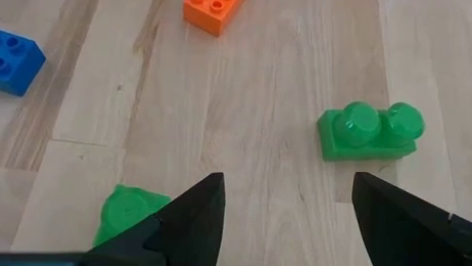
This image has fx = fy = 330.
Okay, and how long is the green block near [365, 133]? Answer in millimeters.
At its longest, the green block near [365, 133] measures roughly 67 millimetres.

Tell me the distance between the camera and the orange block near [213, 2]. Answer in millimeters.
The photo places the orange block near [213, 2] at a depth of 240 millimetres.

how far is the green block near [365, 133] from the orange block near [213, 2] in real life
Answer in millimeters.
The straight-line distance between the orange block near [213, 2] and the green block near [365, 133] is 141 millimetres.

